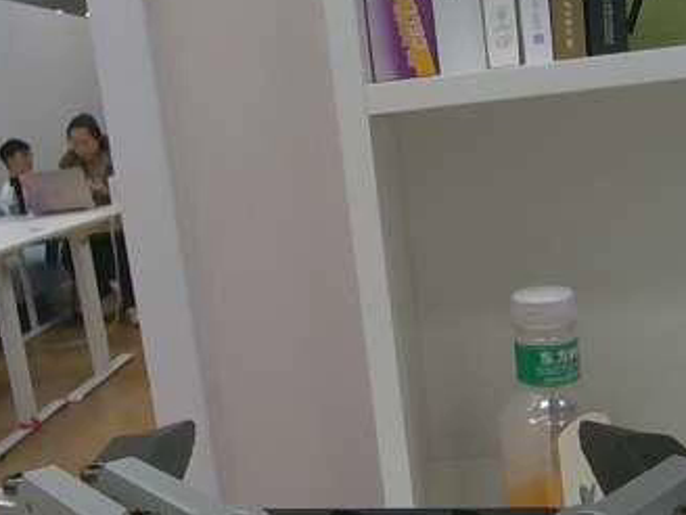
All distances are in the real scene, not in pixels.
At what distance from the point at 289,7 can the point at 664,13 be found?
315mm

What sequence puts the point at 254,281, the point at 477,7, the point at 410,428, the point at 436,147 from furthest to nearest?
the point at 254,281
the point at 436,147
the point at 410,428
the point at 477,7

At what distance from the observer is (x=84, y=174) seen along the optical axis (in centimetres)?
426.6

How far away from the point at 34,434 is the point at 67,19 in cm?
420.6

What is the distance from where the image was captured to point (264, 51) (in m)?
0.73

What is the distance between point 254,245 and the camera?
76.8cm

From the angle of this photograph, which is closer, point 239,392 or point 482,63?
point 482,63

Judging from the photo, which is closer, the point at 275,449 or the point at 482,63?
the point at 482,63

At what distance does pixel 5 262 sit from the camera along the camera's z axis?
9.995ft

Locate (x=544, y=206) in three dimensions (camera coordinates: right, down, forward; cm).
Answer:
(17.6, -4.5, 71.8)

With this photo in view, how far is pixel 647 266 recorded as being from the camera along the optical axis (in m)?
0.72

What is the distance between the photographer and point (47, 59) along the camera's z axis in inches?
236.98

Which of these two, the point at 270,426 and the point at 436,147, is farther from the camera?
the point at 270,426

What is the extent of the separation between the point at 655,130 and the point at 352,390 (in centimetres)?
35.8

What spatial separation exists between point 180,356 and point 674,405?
0.46m

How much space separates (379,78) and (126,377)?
3385 millimetres

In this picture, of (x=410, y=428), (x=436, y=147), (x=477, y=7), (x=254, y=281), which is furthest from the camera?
(x=254, y=281)

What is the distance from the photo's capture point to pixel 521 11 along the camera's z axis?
511mm

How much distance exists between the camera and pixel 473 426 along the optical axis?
2.511 feet

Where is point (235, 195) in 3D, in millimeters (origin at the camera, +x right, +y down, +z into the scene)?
(-100, -57, 761)

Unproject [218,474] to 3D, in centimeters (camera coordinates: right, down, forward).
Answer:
(-12.2, 21.3, 81.1)

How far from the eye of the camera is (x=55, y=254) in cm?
491.9

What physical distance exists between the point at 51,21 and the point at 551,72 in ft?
20.83
